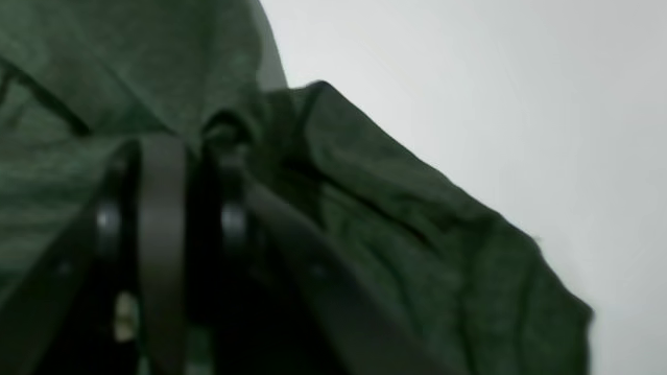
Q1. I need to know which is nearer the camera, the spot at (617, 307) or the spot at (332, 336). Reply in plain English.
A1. Looking at the spot at (617, 307) and the spot at (332, 336), the camera sits closer to the spot at (332, 336).

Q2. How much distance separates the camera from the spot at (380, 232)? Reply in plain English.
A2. In this image, the depth of the spot at (380, 232) is roughly 16.8 cm.

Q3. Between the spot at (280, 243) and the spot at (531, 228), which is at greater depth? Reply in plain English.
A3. Comparing how far the spot at (280, 243) and the spot at (531, 228) are from the camera, the farther is the spot at (531, 228).

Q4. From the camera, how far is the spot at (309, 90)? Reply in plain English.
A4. Seen from the camera, the spot at (309, 90) lies at a depth of 17.9 cm.

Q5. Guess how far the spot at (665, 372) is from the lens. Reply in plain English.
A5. The distance from the camera to the spot at (665, 372) is 17.3 cm.

